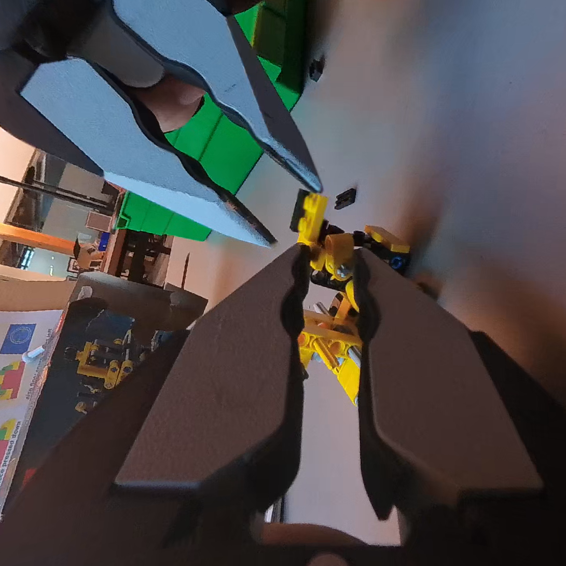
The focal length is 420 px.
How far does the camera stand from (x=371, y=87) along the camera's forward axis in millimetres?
240

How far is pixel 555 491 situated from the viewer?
0.190 feet

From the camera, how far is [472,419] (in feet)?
0.230

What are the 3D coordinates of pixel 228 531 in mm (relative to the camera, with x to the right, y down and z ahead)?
(-7, 34, 58)

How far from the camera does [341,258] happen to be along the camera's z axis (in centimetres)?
14.1

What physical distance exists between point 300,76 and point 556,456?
14.18 inches

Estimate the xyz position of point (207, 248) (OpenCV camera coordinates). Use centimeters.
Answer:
(-9.0, -4.2, 53.5)

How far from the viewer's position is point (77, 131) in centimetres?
15.6

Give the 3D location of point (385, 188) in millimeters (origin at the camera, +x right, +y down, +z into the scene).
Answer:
(50, -46, 198)

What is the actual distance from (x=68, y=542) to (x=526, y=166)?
145mm

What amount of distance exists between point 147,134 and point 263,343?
0.319 ft

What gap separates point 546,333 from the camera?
105 mm

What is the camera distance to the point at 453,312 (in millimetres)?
139

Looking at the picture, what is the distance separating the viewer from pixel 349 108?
10.22 inches

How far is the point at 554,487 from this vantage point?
59 millimetres
